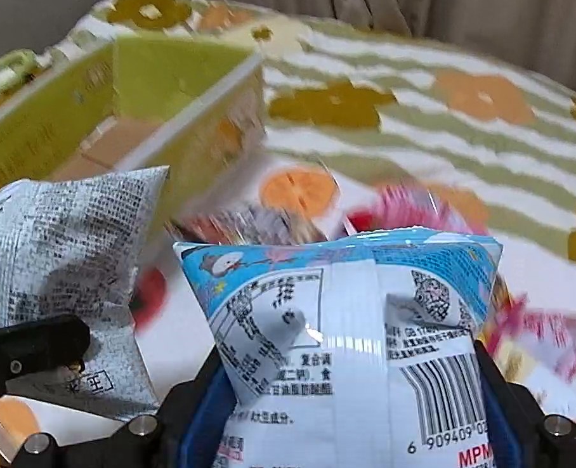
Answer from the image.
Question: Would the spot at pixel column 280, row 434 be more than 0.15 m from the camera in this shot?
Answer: no

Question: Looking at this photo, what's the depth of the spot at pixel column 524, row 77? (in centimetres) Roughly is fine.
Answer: It's 95 cm away.

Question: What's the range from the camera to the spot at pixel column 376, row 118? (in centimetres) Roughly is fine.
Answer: Depth: 81 cm.

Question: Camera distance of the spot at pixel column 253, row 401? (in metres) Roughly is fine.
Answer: Around 0.08 m.

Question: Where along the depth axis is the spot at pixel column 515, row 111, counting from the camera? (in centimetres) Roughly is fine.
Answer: It's about 84 cm away.

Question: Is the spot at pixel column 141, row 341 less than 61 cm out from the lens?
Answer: yes

